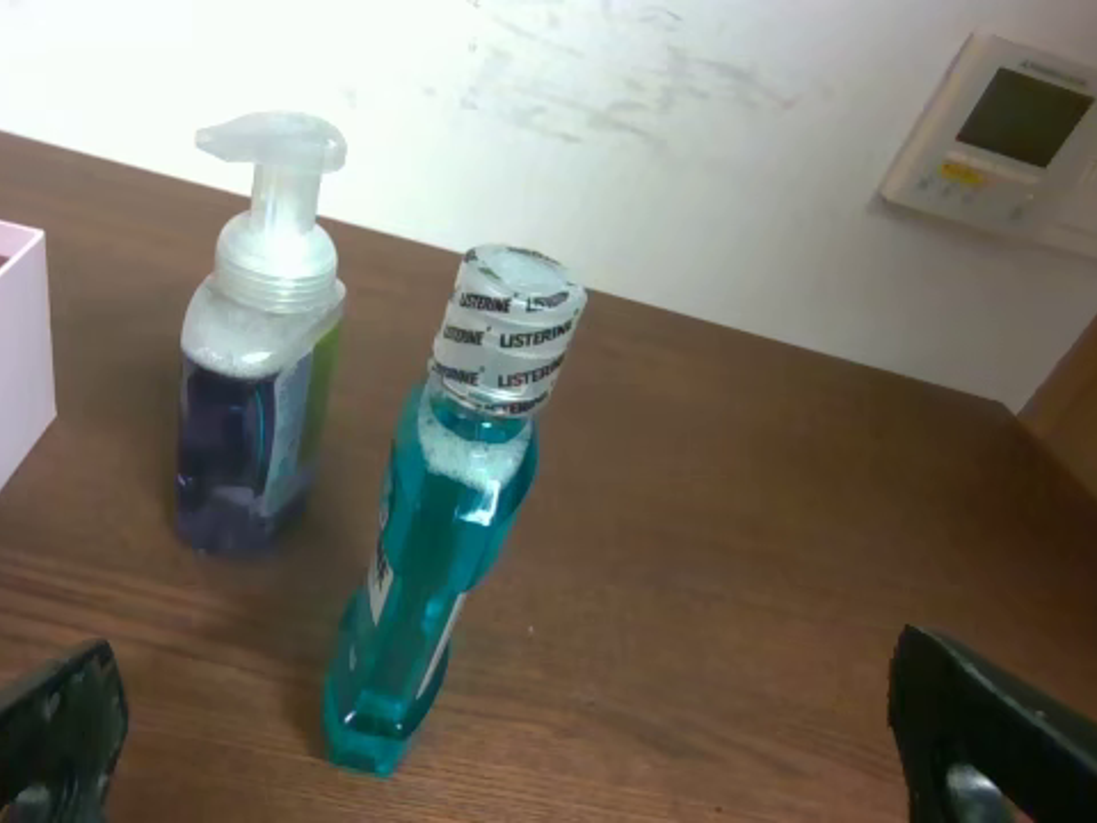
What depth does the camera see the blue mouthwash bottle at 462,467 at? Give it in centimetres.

I'd say 18.4 cm.

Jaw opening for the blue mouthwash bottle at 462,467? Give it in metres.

Around 0.036 m across.

